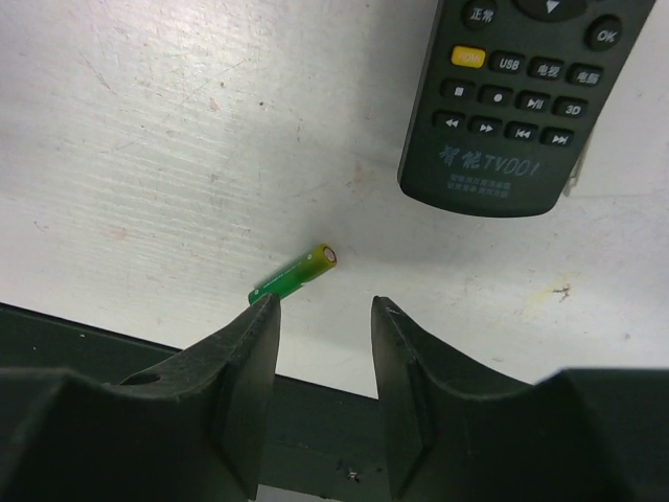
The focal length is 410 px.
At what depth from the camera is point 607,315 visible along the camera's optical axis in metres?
0.18

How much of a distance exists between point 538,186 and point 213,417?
10.3cm

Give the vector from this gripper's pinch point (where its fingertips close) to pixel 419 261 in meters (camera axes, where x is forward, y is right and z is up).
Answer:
(0.019, 0.039, 0.014)

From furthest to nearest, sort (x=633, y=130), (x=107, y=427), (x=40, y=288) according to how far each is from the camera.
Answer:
1. (x=40, y=288)
2. (x=633, y=130)
3. (x=107, y=427)

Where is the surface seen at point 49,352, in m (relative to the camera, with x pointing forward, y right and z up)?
(0.223, -0.155, -0.057)

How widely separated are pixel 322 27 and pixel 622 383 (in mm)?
116

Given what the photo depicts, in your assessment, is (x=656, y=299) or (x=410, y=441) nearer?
(x=410, y=441)

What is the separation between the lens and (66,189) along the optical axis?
0.16m

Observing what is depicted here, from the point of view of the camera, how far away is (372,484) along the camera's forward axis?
29.4 centimetres

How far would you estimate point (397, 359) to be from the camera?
0.297 feet

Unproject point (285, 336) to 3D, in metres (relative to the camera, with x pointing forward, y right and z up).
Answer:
(0.202, -0.023, -0.042)

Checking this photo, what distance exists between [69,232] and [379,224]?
12.8 cm

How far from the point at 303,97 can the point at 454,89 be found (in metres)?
0.05

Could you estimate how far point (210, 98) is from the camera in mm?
132

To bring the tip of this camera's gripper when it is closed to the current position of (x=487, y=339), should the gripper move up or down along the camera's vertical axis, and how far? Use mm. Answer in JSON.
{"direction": "down", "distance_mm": 24}

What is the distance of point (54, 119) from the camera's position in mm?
140

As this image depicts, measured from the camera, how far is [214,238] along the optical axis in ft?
0.55

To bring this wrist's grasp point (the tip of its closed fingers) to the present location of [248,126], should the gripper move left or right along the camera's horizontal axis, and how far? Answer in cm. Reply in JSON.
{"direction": "left", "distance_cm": 2.5}

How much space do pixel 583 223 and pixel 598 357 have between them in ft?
0.28

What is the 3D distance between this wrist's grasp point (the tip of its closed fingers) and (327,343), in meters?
0.06

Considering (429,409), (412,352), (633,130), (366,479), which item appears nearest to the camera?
(429,409)

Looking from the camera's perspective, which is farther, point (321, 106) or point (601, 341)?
point (601, 341)

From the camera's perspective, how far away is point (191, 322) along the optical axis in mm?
200

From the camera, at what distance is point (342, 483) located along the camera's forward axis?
29.6cm

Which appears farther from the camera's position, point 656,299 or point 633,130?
point 656,299

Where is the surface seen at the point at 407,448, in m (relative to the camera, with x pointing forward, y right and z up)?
(0.079, 0.014, -0.038)

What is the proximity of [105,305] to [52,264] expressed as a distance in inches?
1.17
